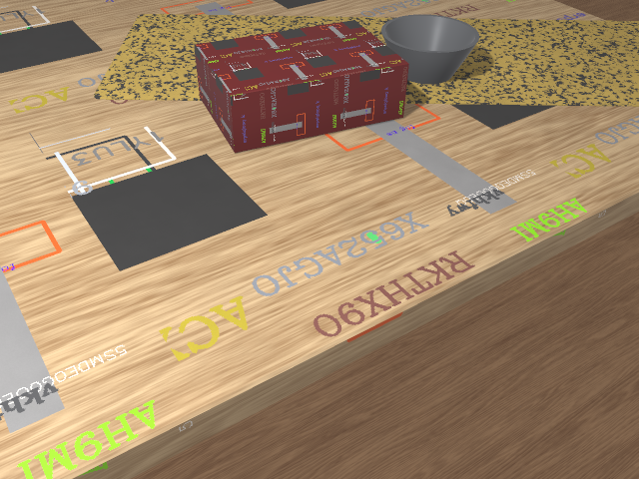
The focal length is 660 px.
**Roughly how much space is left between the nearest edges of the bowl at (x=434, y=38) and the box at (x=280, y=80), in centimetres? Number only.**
2.1

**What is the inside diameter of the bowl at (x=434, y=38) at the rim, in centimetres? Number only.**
9.2

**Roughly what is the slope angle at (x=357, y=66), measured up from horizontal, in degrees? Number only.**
1

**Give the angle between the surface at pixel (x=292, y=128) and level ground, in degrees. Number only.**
90

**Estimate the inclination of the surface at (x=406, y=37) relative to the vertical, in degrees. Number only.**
26

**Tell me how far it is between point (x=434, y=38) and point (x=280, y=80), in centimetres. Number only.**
23.9

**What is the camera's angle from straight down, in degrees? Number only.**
51

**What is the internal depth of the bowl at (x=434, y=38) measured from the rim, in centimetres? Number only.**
4.2

